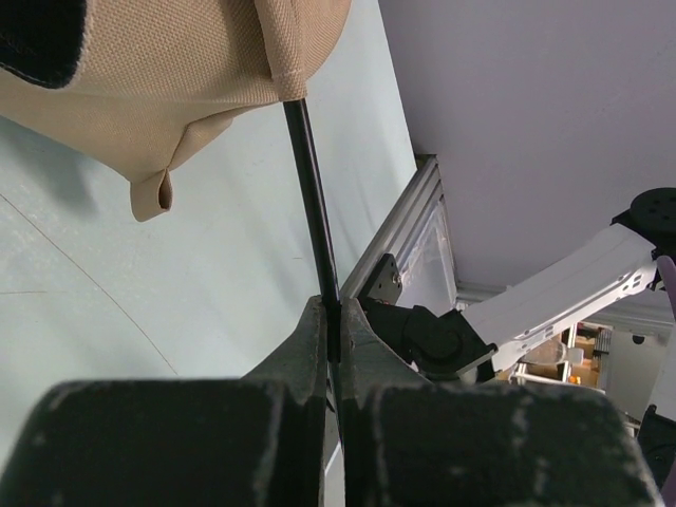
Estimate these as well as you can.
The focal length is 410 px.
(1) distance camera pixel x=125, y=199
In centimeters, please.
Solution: 24.5 cm.
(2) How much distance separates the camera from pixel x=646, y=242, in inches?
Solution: 16.0 in.
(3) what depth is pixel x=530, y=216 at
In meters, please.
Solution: 0.660 m.
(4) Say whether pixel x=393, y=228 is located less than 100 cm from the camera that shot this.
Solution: Yep.
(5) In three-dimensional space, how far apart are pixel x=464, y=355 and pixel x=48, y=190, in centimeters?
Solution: 34.5 cm.
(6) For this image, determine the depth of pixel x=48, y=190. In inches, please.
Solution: 8.3 in.
